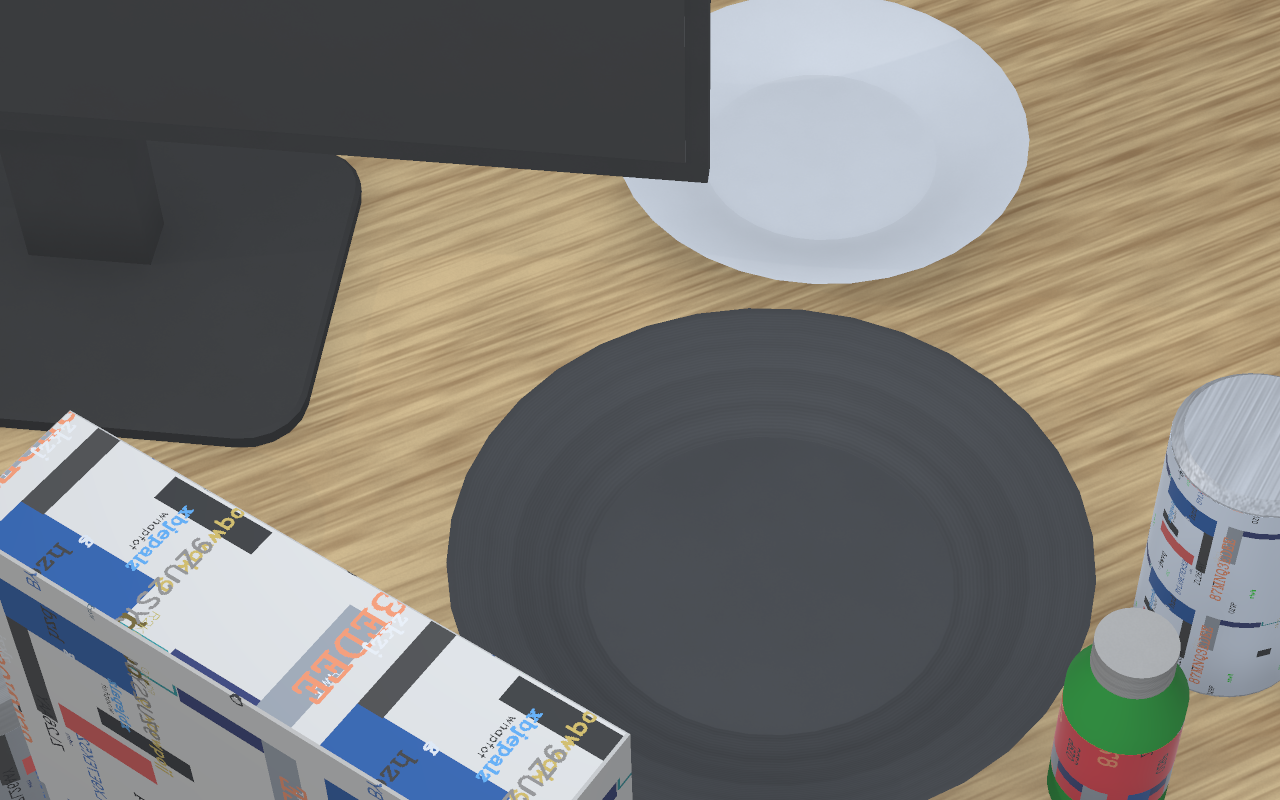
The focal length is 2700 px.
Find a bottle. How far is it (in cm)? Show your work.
Pixel: (1120, 712)
Endpoints: (1062, 697), (1184, 720)
Size in the image = sqrt((1184 - 1062)^2 + (720 - 697)^2) = 124 px
True size ≈ 4.3 cm
Depth = focal length * true size / size in the image = 2700 * 4.3 / 124 = 93.6 cm
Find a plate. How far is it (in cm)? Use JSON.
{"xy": [844, 143], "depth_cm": 123.0}
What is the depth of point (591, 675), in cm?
104.1
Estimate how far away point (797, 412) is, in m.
1.124
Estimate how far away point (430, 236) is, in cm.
120.2
